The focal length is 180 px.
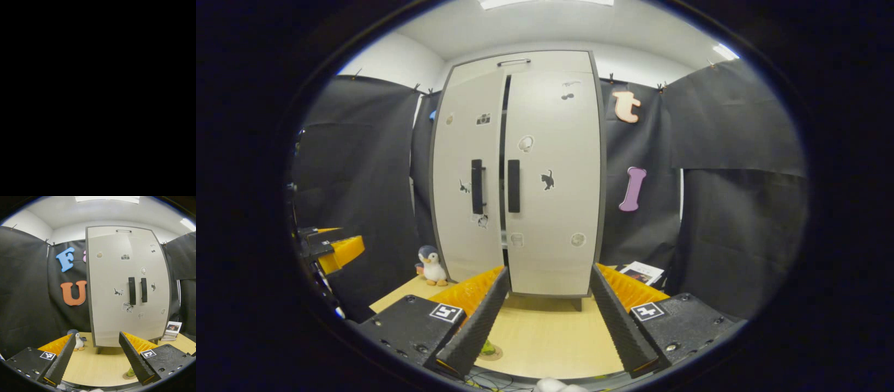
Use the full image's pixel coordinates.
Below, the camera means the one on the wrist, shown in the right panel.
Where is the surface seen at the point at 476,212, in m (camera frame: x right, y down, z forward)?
(-0.166, 0.033, 0.397)

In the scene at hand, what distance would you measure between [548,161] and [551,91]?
217 mm

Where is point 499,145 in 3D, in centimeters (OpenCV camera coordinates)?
(-11.1, -14.9, 39.5)

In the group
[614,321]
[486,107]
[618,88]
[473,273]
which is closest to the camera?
[614,321]

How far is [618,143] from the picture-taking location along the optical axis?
2.853 ft

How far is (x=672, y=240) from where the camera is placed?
0.889 metres

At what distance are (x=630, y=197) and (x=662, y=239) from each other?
39.9 cm

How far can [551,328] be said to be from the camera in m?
0.432

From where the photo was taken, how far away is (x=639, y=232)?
0.938 m

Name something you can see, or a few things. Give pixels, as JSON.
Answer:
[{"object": "round coaster", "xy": [490, 352]}]

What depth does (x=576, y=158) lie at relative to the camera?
39.4 cm

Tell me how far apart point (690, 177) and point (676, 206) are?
0.842 feet

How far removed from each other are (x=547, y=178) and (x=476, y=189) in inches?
6.67

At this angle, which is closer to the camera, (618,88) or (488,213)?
(488,213)

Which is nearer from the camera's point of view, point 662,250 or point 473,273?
point 473,273

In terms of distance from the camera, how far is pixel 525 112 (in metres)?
0.377

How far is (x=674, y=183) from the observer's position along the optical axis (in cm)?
84.8

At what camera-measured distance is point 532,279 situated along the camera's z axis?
44.3 centimetres
